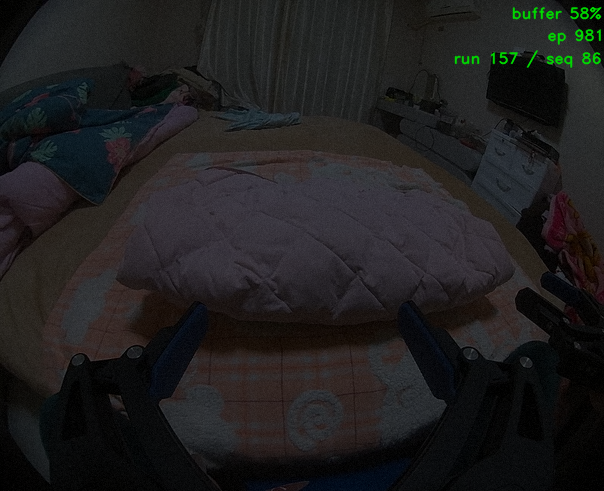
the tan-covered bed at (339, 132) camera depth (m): 1.24
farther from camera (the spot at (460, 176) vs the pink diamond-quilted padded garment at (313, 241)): spot at (460, 176)
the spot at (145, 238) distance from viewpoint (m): 0.20
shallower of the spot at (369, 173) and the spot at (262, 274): spot at (262, 274)
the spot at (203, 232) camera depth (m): 0.24
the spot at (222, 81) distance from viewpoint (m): 2.13
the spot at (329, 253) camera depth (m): 0.24
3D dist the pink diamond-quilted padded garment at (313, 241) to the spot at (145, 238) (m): 0.18
